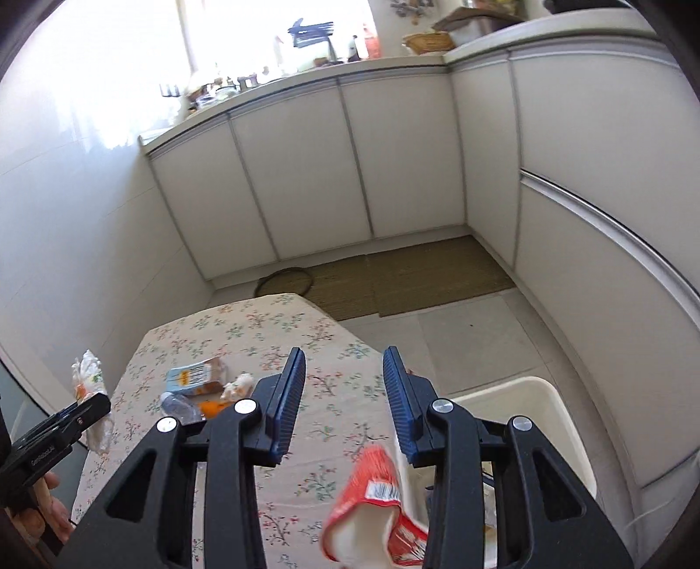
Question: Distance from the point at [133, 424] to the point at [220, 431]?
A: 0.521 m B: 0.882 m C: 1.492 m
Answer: A: 0.521 m

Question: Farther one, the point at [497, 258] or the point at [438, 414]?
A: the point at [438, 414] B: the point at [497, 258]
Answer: B: the point at [497, 258]

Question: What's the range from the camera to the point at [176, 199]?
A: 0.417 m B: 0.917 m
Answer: B: 0.917 m

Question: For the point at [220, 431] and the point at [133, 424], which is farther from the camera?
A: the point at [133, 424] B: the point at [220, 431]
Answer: A: the point at [133, 424]

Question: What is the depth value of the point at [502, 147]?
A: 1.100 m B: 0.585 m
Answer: B: 0.585 m

